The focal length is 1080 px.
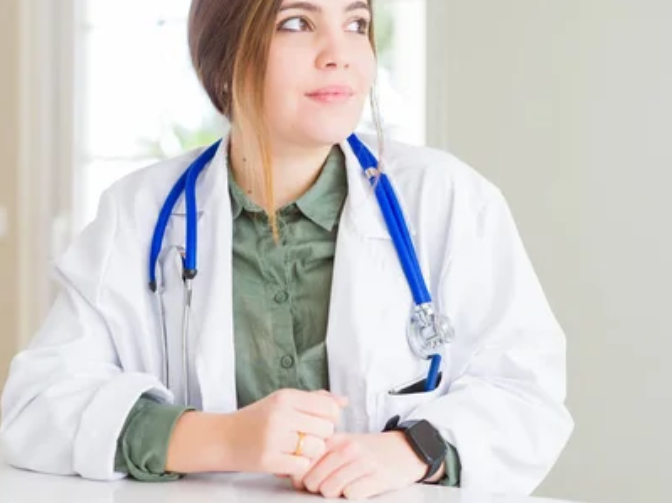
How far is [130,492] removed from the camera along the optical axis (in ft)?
3.79

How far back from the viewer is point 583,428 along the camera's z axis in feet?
9.08

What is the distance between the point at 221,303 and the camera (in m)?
1.37

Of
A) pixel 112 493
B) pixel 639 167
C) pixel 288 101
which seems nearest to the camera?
pixel 112 493

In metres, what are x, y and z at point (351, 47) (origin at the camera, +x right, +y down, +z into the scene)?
(0.02, -0.26, 1.36)

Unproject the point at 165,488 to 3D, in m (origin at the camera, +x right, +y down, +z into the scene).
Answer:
(-0.18, 0.26, 1.17)

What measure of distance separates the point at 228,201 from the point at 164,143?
88.7 inches

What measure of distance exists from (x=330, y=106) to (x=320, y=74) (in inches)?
1.6

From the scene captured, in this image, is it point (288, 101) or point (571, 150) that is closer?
point (288, 101)

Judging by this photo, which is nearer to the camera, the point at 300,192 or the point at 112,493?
the point at 112,493

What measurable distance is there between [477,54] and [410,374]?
1706 mm

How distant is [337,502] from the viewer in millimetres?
1089

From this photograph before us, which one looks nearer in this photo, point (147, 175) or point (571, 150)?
point (147, 175)

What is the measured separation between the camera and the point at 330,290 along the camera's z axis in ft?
4.58

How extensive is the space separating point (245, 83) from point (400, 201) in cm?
26

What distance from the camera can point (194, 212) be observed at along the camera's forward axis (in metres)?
1.41

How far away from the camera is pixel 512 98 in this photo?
2.85m

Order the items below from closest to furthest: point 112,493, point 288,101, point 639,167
point 112,493, point 288,101, point 639,167

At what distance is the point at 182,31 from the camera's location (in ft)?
11.8

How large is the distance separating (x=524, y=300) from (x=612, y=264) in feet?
4.69

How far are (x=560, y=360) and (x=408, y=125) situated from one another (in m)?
1.85

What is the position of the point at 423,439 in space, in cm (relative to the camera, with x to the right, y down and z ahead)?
(10, 21, 121)

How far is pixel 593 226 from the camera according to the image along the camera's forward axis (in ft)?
8.99
